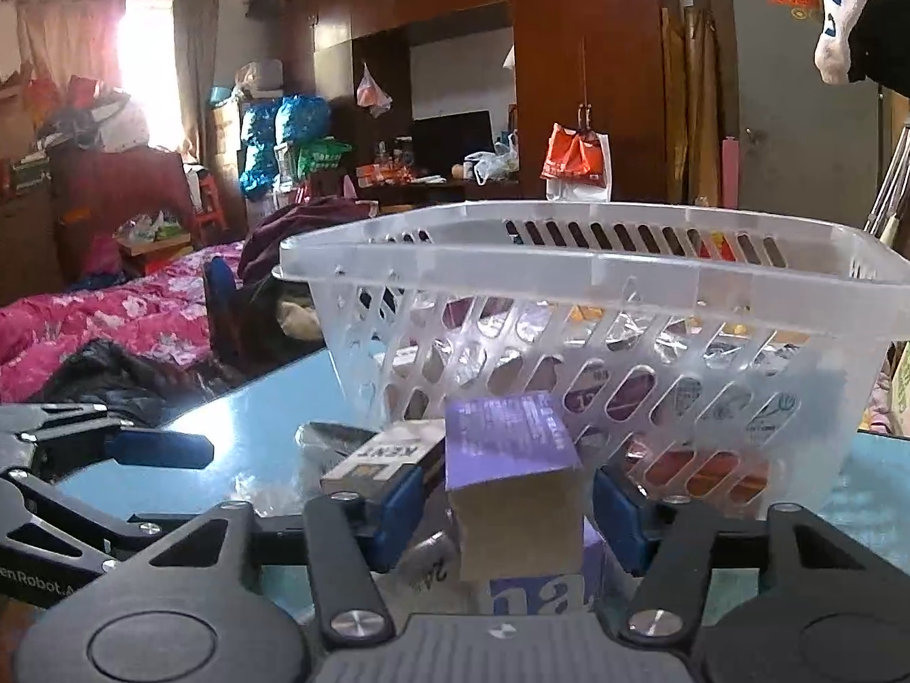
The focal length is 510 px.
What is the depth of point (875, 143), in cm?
188.7
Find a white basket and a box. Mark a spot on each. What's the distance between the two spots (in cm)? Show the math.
White basket: at (729, 377), depth ≈ 15.1 cm
Box: at (510, 454), depth ≈ 13.4 cm
Gap in the image plane ≈ 7.2 cm
Depth gap = 15.1 − 13.4 = 1.7 cm
Distance = √(gap in the image plane² + depth gap²) = √(7.2² + 1.7²) = 7.4 cm
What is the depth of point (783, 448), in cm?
15.3
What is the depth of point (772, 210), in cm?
226.9
